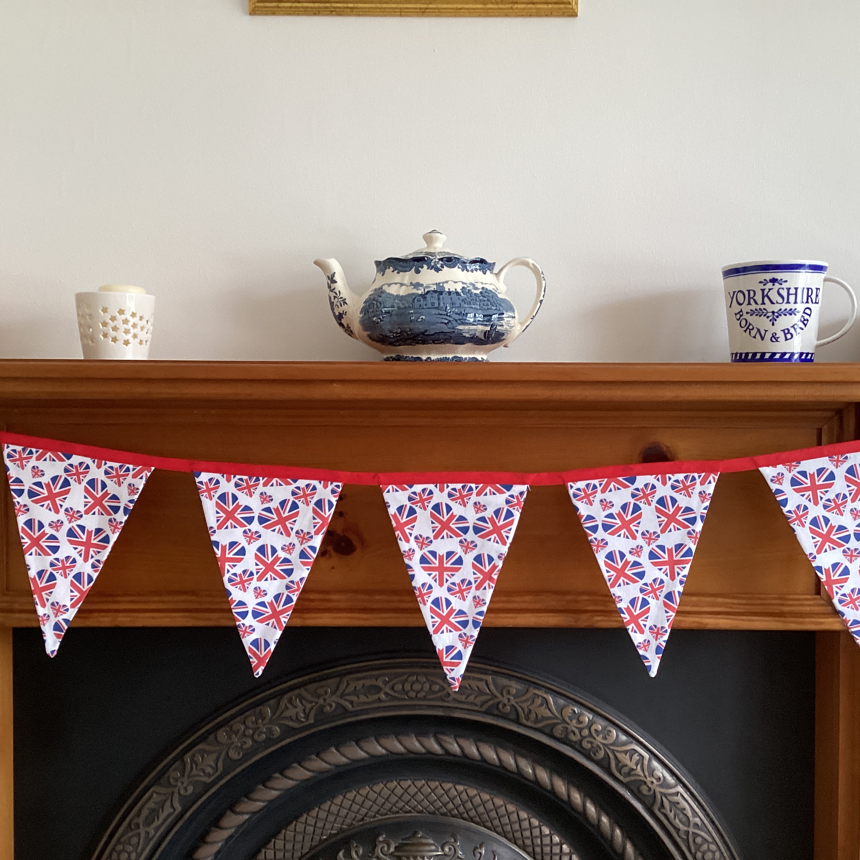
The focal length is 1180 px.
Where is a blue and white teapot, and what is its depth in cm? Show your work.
Position in the image: (431, 305)
Endpoints: (329, 304), (539, 307)
Size in pixels = √((539 − 329)² + (307 − 304)²) = 210 px
Real size ≈ 19.2 cm
Distance from the camera = focal length × real size ÷ size in pixels = 1180 × 19.2 ÷ 210 = 107.9 cm
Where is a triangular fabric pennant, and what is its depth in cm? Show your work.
Position in the image: (453, 555)
Endpoints: (451, 688), (455, 485)
Size in pixels = √((455 − 451)² + (688 − 485)²) = 203 px
Real size ≈ 18.3 cm
Distance from the camera = focal length × real size ÷ size in pixels = 1180 × 18.3 ÷ 203 = 106.4 cm
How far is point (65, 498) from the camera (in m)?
1.087
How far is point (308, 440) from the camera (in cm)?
109.8
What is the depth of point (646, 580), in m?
1.061
